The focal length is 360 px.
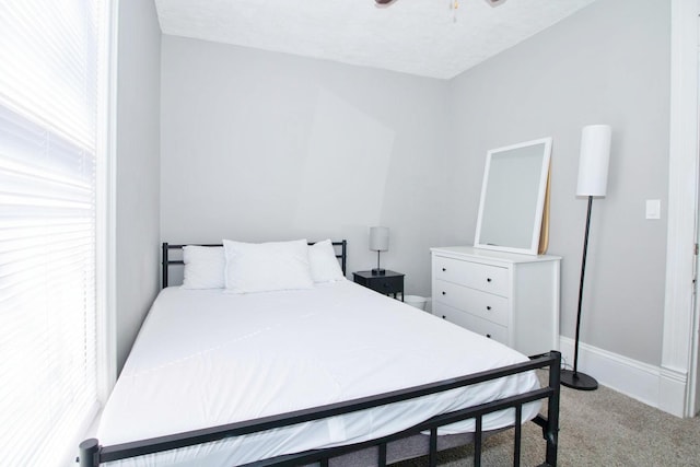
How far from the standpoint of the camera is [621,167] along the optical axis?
7.51ft

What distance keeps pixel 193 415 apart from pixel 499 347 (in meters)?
1.19

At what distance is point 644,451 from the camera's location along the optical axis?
66.0 inches

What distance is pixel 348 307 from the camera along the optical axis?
2.12m

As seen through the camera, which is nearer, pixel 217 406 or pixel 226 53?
pixel 217 406

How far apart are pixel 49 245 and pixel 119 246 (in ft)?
2.04

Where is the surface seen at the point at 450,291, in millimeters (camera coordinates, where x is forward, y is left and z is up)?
(3072, -851, -493)

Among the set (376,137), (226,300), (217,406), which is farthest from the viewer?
(376,137)

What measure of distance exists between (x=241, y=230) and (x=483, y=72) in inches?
104

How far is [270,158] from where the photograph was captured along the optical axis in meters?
3.19

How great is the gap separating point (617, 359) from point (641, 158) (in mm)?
1265

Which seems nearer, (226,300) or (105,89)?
(105,89)

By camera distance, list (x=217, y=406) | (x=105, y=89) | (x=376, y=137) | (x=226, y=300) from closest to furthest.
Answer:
(x=217, y=406) < (x=105, y=89) < (x=226, y=300) < (x=376, y=137)

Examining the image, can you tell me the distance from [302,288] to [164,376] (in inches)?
55.7

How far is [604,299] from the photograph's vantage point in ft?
7.84

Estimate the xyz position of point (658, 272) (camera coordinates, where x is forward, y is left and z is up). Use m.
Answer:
(2.11, -1.80, -0.23)

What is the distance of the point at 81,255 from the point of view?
119 centimetres

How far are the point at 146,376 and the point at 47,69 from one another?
952mm

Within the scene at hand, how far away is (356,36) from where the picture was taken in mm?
2902

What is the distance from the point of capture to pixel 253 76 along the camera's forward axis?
10.2 ft

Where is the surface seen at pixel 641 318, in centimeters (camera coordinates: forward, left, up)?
(220, -177, -52)

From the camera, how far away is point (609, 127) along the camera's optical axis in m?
2.24

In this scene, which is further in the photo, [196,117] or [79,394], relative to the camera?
[196,117]
